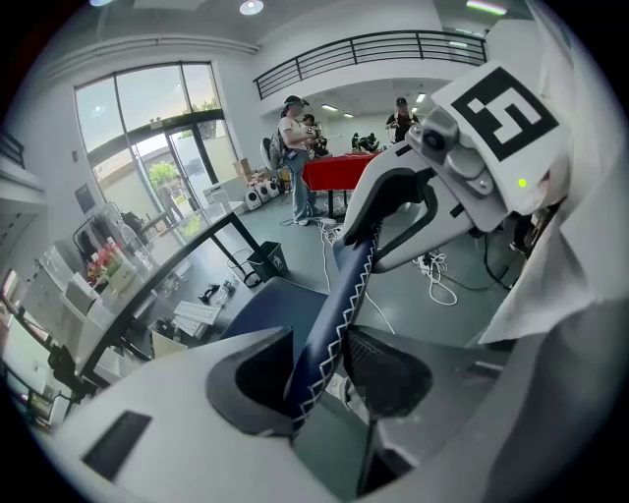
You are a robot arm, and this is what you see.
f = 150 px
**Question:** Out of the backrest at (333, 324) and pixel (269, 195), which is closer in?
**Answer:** The backrest at (333, 324), it seems.

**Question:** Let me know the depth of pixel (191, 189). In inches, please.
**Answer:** The depth is 111.0 in.

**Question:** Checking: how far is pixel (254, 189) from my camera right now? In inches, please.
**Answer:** The camera is 115.9 in from pixel (254, 189).

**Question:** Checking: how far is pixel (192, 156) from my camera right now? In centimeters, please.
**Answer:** Close to 261.0 cm.

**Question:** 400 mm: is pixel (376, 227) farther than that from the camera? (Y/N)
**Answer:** N

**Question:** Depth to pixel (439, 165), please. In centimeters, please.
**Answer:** 8.7 cm or so.

